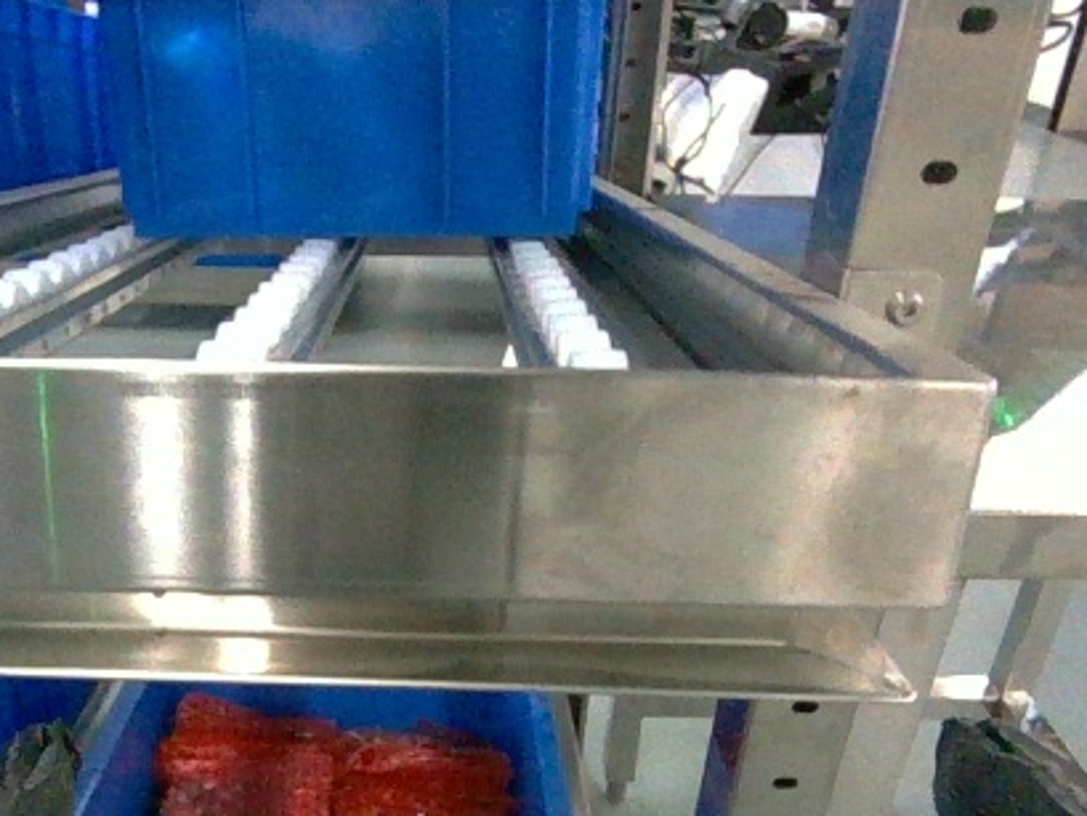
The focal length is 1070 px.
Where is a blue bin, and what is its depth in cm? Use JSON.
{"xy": [115, 790], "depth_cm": 81.3}
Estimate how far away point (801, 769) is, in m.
0.536
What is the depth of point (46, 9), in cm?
89.2
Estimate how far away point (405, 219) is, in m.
0.749
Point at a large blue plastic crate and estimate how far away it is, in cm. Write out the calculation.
Position in the image: (389, 99)
Endpoints: (109, 113), (595, 95)
Span in the image = sqrt((595 - 109)^2 + (113 - 95)^2) = 486 px
Actual span: about 33.3 cm
Distance = focal length * actual span / span in the image = 1070 * 33.3 / 486 = 73.3 cm
